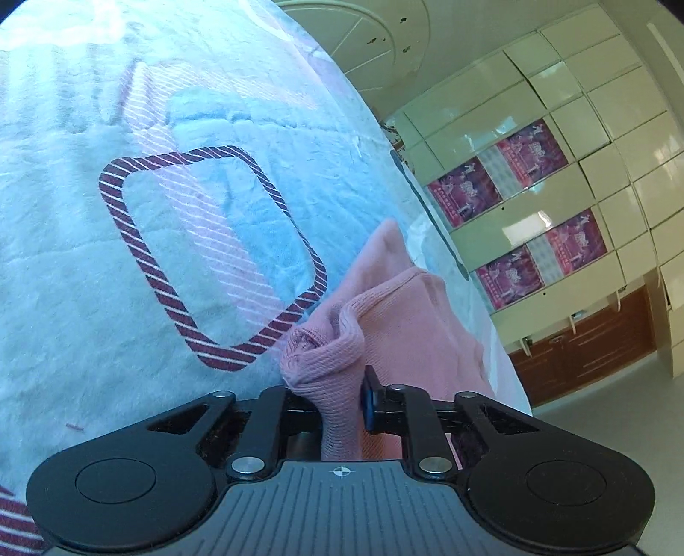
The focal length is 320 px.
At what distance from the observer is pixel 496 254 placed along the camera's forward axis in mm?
2266

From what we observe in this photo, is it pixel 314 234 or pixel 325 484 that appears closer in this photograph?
pixel 325 484

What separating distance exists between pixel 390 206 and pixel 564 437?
27.7 centimetres

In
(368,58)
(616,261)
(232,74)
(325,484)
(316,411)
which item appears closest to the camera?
(325,484)

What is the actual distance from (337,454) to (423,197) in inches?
16.93

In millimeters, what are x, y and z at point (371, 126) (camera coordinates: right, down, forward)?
(39, -240, 408)

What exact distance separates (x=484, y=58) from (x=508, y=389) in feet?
7.791

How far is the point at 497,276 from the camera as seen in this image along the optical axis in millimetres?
2322

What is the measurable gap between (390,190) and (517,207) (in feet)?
7.196

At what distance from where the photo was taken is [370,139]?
366 millimetres

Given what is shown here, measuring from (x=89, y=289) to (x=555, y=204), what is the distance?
2.578 m

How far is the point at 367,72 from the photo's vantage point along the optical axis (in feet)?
3.990

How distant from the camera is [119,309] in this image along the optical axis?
75 millimetres

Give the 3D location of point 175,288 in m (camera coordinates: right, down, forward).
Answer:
(-0.057, -0.003, 0.098)

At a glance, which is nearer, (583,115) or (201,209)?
(201,209)

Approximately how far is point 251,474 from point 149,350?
4.9 cm

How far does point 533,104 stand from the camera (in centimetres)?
169.1

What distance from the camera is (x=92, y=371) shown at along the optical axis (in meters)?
0.060

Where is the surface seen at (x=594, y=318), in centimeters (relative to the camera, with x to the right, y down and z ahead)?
(252.4, 22.4, 248.6)

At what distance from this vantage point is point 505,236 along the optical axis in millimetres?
2185

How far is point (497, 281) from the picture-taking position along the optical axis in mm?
2337

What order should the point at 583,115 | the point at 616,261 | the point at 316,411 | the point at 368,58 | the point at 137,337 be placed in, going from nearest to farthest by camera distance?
the point at 137,337
the point at 316,411
the point at 368,58
the point at 583,115
the point at 616,261

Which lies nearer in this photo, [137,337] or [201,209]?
[137,337]
